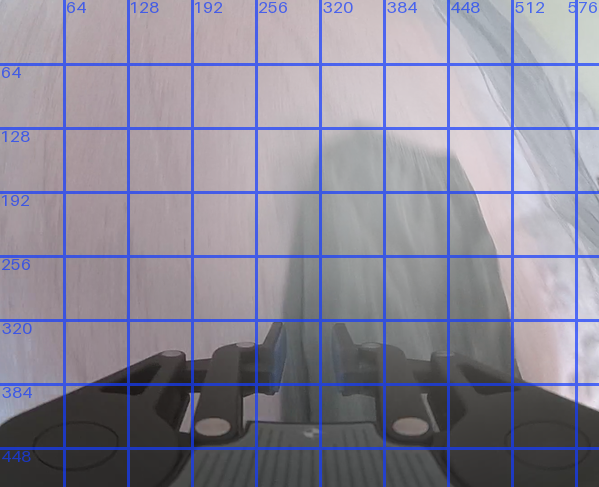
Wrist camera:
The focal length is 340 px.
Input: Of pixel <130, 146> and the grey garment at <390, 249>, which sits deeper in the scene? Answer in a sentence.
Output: Between pixel <130, 146> and the grey garment at <390, 249>, the one lying at greater depth is the grey garment at <390, 249>.
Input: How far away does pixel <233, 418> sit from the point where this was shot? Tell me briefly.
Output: Pixel <233, 418> is at a depth of 6.3 cm.
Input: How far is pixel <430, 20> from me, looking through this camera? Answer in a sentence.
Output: From the viewpoint of this photo, pixel <430, 20> is 55.4 cm away.
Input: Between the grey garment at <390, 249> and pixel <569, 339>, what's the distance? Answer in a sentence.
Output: The vector from the grey garment at <390, 249> to pixel <569, 339> has a length of 42.1 cm.
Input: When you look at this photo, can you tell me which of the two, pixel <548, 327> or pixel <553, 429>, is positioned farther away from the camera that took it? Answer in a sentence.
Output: Of the two, pixel <548, 327> and pixel <553, 429>, the farther is pixel <548, 327>.
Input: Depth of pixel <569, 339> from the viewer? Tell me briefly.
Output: Along the camera's viewing axis, pixel <569, 339> is 37.6 cm out.
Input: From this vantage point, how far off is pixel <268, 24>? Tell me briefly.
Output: The distance between the lens and pixel <268, 24> is 25.1 cm.
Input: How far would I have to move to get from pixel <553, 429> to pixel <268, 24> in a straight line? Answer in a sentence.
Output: Pixel <268, 24> lies at a distance from pixel <553, 429> of about 31.7 cm.
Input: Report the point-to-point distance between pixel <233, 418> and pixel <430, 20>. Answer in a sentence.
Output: A string stretched from pixel <233, 418> to pixel <430, 20> would measure 75.8 cm.
